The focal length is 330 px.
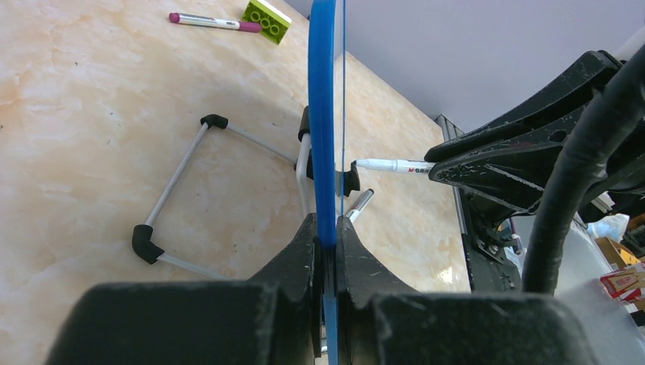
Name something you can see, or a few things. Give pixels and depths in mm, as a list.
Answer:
- marker [392, 164]: 236 mm

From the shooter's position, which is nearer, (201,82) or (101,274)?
(101,274)

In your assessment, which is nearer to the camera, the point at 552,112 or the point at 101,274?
the point at 101,274

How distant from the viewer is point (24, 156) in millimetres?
197

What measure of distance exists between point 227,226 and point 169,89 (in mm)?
148

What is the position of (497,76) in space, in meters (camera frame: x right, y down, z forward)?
(0.364, -0.229, 0.702)

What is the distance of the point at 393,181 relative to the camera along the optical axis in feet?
1.48

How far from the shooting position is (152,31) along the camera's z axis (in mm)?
340

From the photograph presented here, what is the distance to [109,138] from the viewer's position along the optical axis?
0.24 m

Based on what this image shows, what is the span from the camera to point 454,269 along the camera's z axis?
40.7cm

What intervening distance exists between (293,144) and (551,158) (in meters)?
0.24

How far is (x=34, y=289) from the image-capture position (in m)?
0.16

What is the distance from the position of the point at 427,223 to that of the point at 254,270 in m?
0.27

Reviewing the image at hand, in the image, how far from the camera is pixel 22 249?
0.17 m

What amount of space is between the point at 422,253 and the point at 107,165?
0.32 m

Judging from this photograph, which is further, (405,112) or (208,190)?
(405,112)

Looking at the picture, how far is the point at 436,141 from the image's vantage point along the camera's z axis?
65.6 cm

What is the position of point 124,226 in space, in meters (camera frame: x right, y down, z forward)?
(-0.129, 0.028, 0.207)
